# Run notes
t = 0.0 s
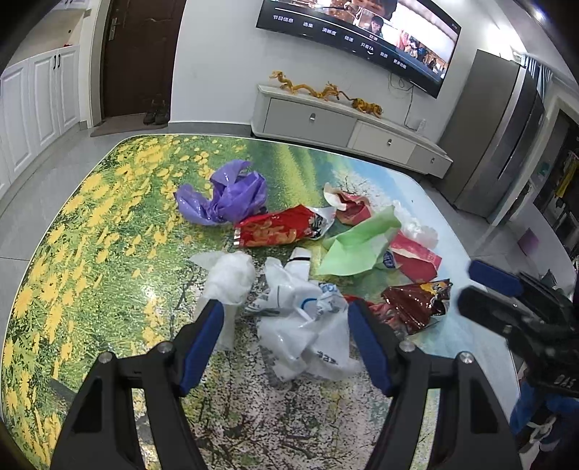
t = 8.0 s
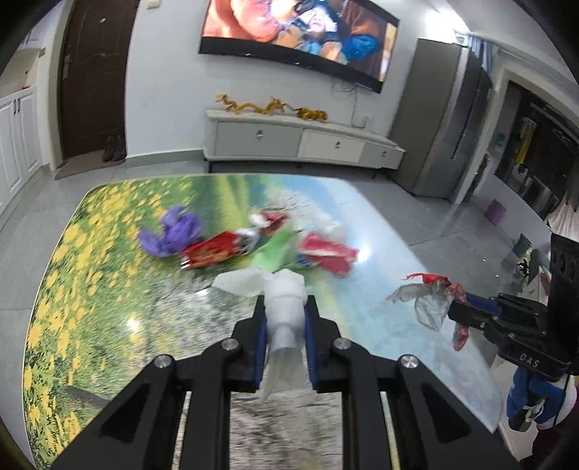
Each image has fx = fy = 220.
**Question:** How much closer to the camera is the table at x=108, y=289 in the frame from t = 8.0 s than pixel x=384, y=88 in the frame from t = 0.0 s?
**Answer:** 111.6 cm.

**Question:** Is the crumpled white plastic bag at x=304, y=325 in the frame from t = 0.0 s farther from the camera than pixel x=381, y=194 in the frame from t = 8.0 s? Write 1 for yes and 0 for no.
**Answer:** 0

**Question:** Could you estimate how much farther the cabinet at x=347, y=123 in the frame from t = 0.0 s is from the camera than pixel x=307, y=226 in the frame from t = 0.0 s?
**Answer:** 105.9 cm.

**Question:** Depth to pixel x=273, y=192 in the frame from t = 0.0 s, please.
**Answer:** 25.1 cm.

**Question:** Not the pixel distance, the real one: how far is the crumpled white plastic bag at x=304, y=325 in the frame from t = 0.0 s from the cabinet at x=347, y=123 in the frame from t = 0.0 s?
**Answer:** 146.1 cm.

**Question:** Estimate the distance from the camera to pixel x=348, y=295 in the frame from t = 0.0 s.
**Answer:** 17.8 cm.

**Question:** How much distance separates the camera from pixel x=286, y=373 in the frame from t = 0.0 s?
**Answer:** 10.2 cm.

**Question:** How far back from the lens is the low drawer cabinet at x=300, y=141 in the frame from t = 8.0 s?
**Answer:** 143.9 cm.

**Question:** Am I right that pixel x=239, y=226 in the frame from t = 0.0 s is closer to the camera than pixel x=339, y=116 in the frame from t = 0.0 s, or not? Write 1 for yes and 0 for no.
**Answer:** 1

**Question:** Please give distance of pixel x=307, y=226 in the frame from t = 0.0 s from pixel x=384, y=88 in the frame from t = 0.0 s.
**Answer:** 179.9 cm.

